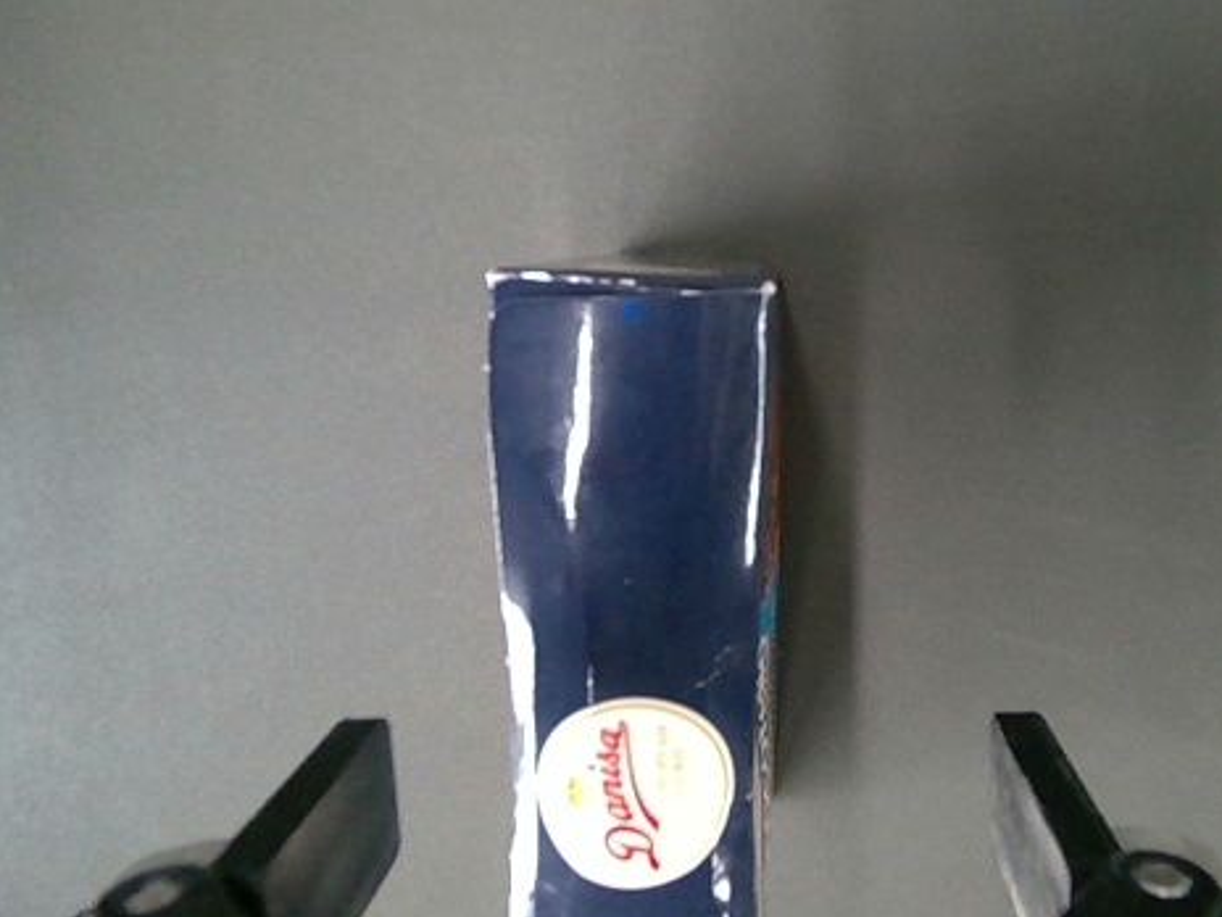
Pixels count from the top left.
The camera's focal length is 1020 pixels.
- Ignore everything else; how wide is the round white logo?
- 1.1 in
- Find the real distance, not the image one, between the round white logo at pixel (641, 789) and the cookie box at pixel (641, 665).
- 0.8 in
- Depth reading at the cookie box?
- 5.7 in
